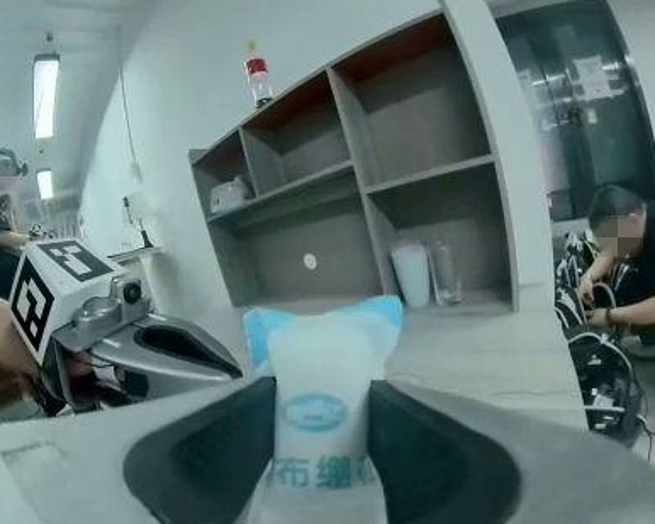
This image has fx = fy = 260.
Q1. Guess how far the point at (530, 156) is from the lens.
A1. 16.3 inches

Q2. How far does the point at (238, 182) sit from the point at (323, 68)?
A2. 19.4 inches

Q3. distance camera the point at (253, 390)
A3. 3.5 inches

Q4. Is the point at (448, 412) or is the point at (475, 34) the farther one from the camera?
A4. the point at (475, 34)

